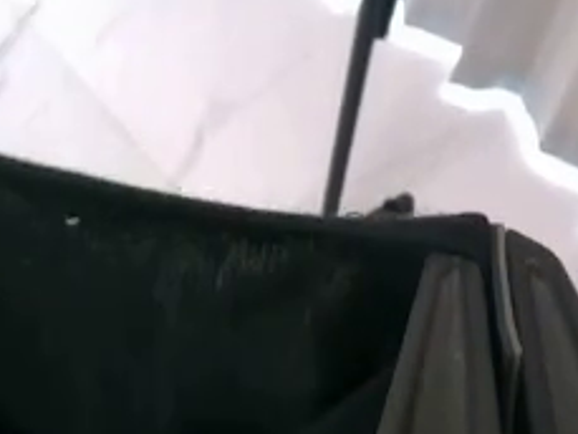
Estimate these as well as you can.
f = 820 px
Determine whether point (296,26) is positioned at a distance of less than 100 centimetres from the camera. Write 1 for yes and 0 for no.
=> 0
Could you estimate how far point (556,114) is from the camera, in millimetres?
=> Approx. 1432 millimetres
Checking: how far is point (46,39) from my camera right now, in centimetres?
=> Approx. 160.0 centimetres
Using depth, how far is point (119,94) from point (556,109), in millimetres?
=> Approx. 779 millimetres
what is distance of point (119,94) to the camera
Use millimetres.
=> Approx. 1528 millimetres
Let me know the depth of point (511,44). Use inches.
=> Approx. 58.5 inches
